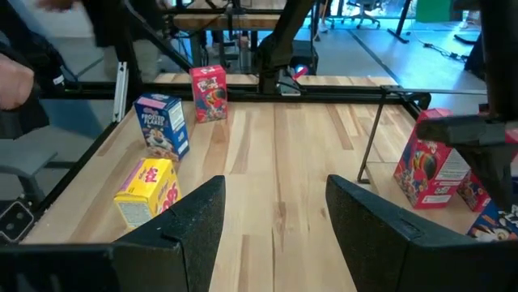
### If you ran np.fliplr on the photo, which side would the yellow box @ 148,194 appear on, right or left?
right

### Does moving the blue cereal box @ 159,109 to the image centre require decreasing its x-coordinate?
no

